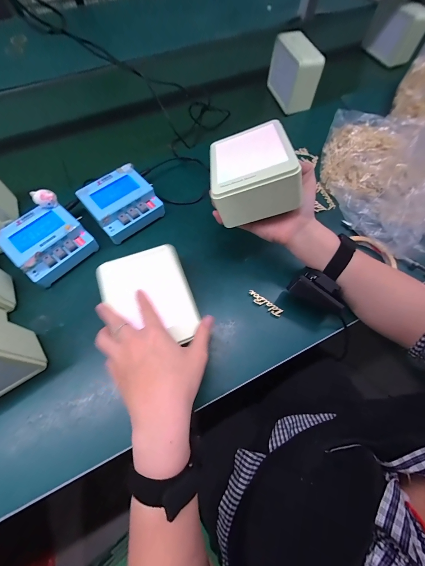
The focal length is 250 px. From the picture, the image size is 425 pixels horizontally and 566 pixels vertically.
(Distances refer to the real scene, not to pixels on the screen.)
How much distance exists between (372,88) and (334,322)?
87.6cm

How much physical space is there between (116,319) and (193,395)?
12.5cm

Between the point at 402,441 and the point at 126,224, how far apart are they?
403mm

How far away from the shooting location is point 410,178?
426 millimetres

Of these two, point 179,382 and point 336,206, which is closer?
point 179,382

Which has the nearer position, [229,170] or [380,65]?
[229,170]

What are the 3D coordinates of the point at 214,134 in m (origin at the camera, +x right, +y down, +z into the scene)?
(0.004, -0.327, 0.545)

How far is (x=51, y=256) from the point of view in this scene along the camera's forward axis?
1.177ft

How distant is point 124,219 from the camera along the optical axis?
0.394 meters

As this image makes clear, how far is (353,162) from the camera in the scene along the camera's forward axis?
0.465 metres

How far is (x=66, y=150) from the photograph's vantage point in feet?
1.645

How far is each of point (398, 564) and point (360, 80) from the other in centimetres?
104.4

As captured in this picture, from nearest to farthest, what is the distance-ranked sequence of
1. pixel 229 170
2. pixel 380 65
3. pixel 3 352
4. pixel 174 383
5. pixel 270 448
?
pixel 174 383 → pixel 3 352 → pixel 270 448 → pixel 229 170 → pixel 380 65

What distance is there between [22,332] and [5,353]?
6.4 centimetres

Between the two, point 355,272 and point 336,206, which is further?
point 336,206

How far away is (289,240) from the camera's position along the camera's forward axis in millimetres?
327

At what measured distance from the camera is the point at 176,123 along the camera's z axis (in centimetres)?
52.8

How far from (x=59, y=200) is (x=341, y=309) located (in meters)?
0.557

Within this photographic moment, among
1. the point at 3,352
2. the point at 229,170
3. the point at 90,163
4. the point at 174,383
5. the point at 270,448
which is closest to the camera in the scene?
the point at 174,383

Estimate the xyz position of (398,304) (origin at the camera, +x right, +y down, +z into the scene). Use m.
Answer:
(0.246, 0.029, 0.326)

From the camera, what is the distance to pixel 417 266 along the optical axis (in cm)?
39.3

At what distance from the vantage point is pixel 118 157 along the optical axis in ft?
1.608

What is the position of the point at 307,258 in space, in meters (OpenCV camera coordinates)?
(0.128, -0.034, 0.332)
